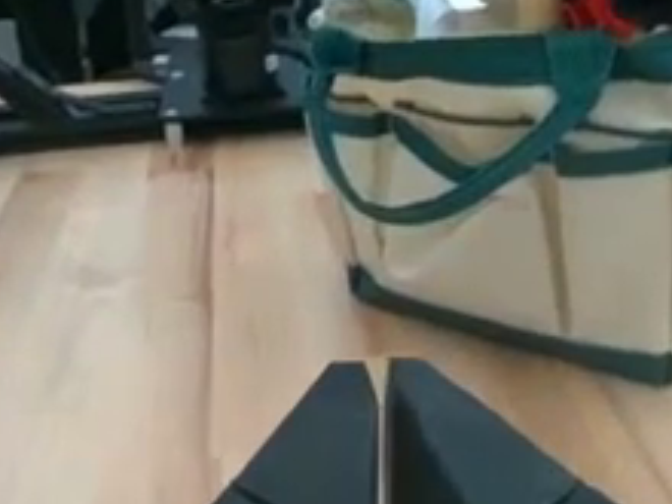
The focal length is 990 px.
distance the surface at (x=410, y=74) to the surface at (x=526, y=426) (cm) ... 14.7
the surface at (x=572, y=148) observed depth (cm) ... 37.4
depth reading for the surface at (x=526, y=426) (cm) ... 39.6
measured depth of the surface at (x=361, y=499) (cm) ... 7.2
farther one between the surface at (x=377, y=132) and the surface at (x=337, y=245) ... surface at (x=337, y=245)
the surface at (x=410, y=74) z-depth (cm) ... 39.8
